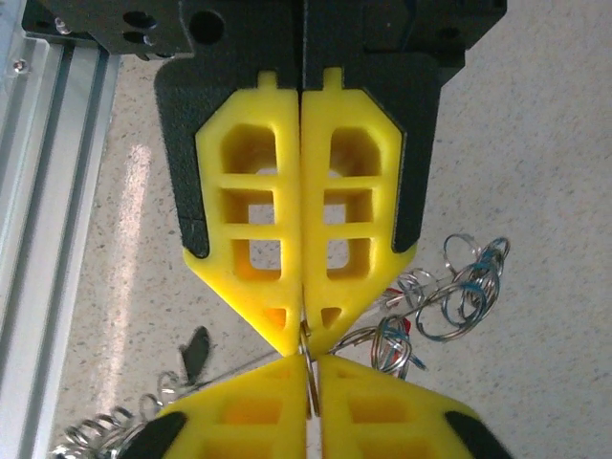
To grab the metal strip at (55, 117), do I steer left or right?
Left
Find how much the metal strip at (55, 117) is above or below the end effector axis, per the wrist camera.
Up: 2.2 cm
How far is the metal strip at (55, 117) beyond where the jaws currently end, along the gripper axis?
25.3 cm
